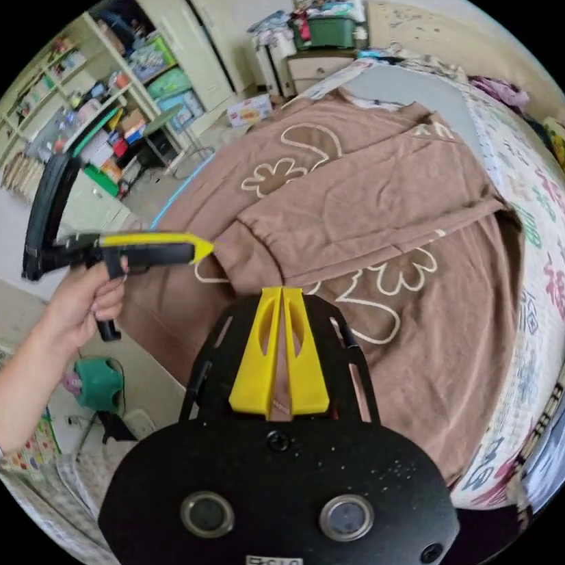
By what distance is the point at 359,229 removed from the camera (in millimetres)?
216

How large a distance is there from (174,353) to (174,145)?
1893mm

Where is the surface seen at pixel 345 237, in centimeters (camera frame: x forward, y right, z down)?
(21.6, 7.3, -5.3)

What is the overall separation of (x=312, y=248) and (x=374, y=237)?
7.3 cm

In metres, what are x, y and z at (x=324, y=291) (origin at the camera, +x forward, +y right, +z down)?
(0.203, 0.045, 0.010)

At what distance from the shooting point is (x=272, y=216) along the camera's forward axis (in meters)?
0.24

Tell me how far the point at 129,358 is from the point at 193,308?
110.5 cm

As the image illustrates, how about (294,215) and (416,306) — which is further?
(294,215)

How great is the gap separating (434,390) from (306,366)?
17.3 centimetres

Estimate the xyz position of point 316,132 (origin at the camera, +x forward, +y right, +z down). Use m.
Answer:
(0.321, 0.069, -0.304)

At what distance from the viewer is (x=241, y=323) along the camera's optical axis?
0.09m

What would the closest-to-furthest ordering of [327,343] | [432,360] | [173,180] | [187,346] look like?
[327,343], [432,360], [187,346], [173,180]

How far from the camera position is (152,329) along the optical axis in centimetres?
23.3

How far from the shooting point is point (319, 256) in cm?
20.6

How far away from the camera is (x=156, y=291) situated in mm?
248

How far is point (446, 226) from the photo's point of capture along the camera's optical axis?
18.6 centimetres

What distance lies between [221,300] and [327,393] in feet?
0.60

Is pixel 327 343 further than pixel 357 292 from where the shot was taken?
No

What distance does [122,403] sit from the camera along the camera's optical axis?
2.524 ft

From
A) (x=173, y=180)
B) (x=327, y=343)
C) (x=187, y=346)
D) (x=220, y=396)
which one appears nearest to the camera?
(x=220, y=396)

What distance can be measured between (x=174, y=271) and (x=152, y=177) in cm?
188.1

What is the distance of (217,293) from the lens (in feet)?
0.73

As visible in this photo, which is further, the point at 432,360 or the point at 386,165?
the point at 386,165
